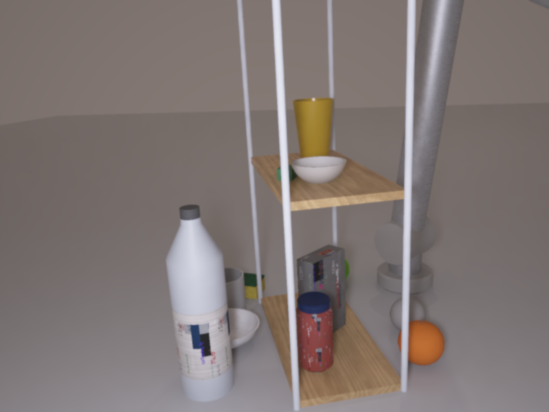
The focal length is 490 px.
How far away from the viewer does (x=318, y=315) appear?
79.4 centimetres

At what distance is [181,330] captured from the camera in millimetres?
763

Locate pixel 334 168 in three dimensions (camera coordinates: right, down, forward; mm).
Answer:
(90, -56, 737)

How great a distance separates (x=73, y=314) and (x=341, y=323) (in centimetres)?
59.6

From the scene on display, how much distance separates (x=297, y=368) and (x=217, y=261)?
0.653 feet

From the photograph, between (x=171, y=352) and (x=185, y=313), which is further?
(x=171, y=352)

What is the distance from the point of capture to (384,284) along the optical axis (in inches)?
44.31

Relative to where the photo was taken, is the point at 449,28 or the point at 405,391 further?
the point at 449,28

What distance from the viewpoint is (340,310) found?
94.8 cm

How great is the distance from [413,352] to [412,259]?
0.32 metres

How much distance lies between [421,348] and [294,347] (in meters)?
0.23

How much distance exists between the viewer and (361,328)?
3.124ft

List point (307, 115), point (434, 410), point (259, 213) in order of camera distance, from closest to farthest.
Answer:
point (434, 410) < point (307, 115) < point (259, 213)

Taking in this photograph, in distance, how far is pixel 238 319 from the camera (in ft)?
3.29

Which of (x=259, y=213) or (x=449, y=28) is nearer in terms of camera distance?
(x=449, y=28)

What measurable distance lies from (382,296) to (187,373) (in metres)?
0.50

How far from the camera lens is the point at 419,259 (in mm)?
1116

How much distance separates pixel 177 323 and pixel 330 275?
0.29 meters

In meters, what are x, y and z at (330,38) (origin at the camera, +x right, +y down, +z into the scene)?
(0.110, -0.329, 0.974)

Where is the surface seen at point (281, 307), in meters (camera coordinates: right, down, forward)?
(0.014, 0.216, 1.053)

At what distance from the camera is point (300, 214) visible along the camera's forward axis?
67.76 inches

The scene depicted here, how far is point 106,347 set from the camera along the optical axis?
0.96 metres

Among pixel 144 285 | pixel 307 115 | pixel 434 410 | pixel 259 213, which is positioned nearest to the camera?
pixel 434 410
